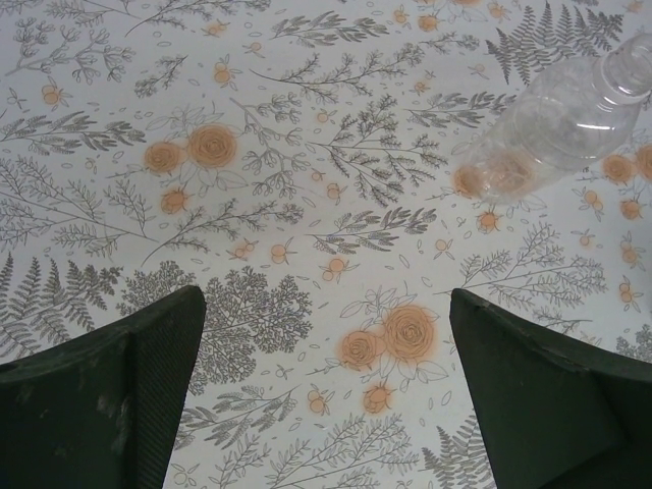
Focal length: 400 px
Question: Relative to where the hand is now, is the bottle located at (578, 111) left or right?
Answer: right

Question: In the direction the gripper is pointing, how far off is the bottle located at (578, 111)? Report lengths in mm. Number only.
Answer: 126

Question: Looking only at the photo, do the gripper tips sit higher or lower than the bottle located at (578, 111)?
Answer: lower

